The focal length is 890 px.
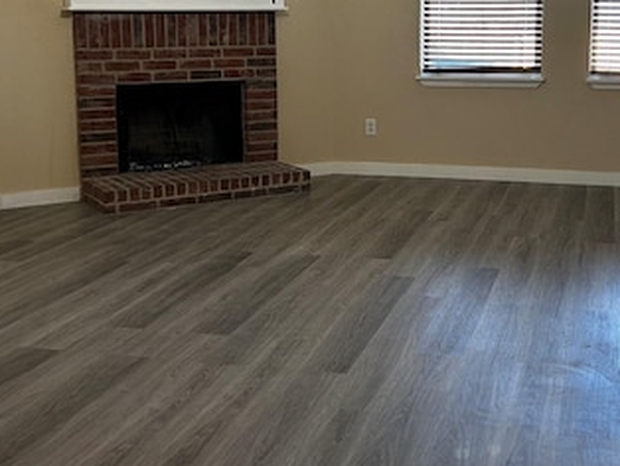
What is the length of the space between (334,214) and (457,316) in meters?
1.92

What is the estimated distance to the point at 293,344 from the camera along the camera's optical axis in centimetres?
335

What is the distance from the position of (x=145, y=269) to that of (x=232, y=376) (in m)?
1.39

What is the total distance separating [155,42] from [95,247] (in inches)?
69.8

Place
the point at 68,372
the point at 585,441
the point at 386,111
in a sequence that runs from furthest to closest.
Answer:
the point at 386,111 > the point at 68,372 > the point at 585,441

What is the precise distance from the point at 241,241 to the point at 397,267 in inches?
36.9

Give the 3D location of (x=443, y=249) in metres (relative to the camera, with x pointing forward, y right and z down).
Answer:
(4.61, 0.70, 0.08)

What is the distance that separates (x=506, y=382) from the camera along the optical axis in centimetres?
298

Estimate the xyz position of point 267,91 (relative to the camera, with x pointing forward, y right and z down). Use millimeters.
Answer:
(6343, -303, -1017)

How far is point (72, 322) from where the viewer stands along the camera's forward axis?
3.64 meters

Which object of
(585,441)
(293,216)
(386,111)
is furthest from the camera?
(386,111)

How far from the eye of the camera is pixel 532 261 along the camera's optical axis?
4365mm

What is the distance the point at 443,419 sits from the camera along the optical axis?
108 inches

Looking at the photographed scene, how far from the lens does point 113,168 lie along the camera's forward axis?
5971 millimetres

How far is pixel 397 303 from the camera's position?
379 centimetres

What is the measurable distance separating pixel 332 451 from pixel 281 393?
41cm

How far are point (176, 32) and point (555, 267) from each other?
3084mm

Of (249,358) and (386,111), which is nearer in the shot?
(249,358)

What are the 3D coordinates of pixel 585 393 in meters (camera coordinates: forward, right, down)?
(2.89, 0.89, 0.52)

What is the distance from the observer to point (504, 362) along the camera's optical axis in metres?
3.14

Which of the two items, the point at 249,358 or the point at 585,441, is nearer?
the point at 585,441

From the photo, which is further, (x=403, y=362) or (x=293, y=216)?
(x=293, y=216)

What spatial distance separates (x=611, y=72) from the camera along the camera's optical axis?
19.7ft
